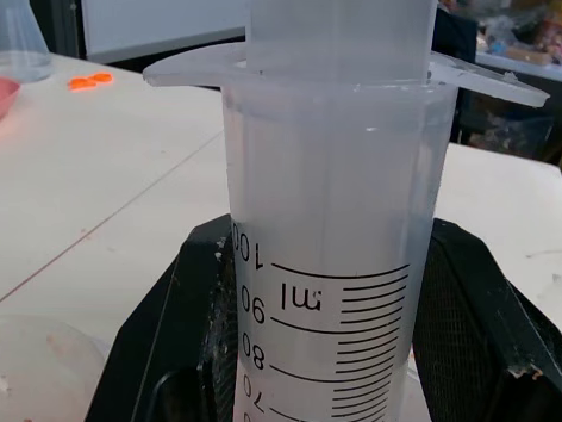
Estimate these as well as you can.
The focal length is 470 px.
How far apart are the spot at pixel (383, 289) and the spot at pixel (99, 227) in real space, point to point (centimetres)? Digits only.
33.7

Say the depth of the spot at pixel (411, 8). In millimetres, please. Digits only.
64

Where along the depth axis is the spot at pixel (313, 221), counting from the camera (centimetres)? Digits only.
6.8

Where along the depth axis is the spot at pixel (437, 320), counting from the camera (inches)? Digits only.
3.0

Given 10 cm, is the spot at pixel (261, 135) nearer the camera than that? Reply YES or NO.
YES

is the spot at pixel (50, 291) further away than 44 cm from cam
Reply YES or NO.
NO

